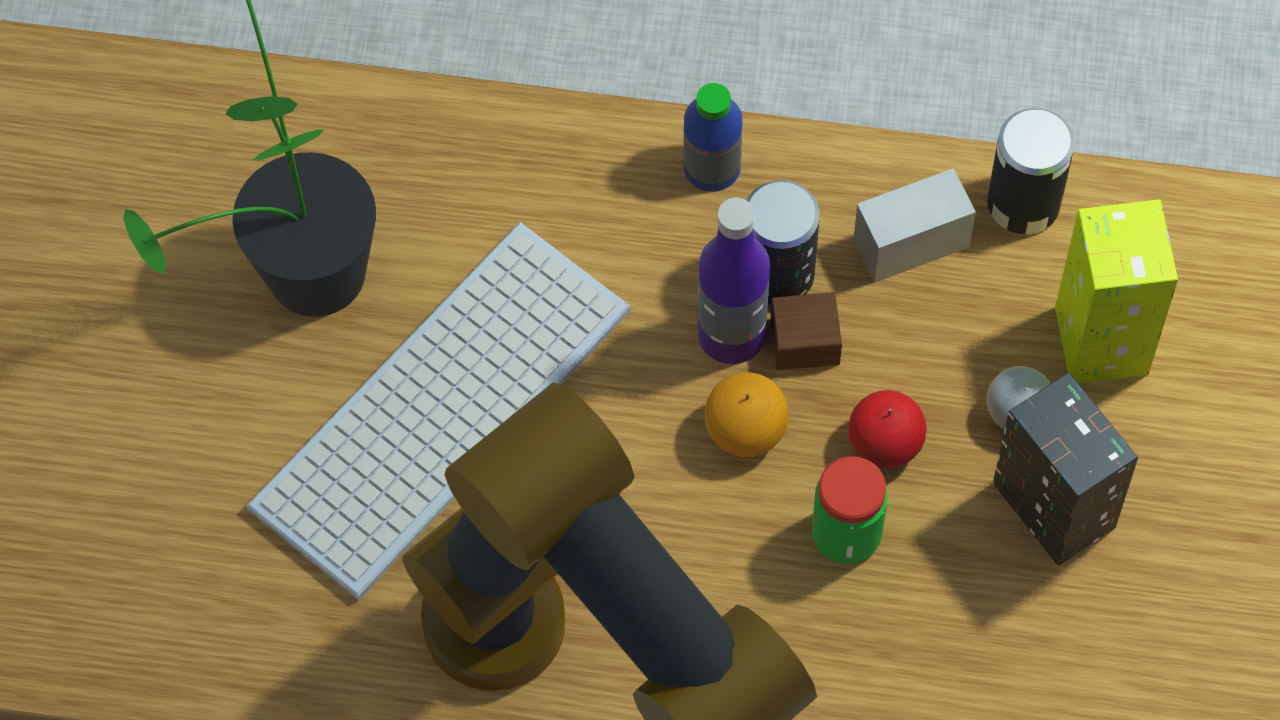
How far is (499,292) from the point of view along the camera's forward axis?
2952 mm

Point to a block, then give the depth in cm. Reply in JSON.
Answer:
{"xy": [914, 225], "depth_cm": 291.4}

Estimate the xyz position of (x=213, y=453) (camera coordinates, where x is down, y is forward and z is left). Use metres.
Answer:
(0.081, 2.905, 0.372)

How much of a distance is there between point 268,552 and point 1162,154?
1.354 m

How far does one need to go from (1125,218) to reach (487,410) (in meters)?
0.574

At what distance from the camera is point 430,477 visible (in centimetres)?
287.5

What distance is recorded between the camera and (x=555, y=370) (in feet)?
9.579

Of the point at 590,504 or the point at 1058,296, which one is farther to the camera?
the point at 1058,296

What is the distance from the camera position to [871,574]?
2852 mm

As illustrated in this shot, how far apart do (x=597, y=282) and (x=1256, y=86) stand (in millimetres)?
1166

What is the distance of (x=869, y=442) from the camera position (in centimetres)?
284.8

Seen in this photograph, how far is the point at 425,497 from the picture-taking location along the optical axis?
2.871 metres

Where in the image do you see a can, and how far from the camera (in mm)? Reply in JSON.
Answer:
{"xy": [787, 235], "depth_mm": 2852}

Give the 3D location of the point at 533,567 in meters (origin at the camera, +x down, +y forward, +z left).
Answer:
(0.161, 2.591, 0.083)

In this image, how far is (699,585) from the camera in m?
2.849

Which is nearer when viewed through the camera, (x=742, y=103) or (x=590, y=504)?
(x=590, y=504)

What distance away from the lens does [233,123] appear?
119.76 inches

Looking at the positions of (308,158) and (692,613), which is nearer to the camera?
(692,613)

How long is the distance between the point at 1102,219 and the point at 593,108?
1.694ft
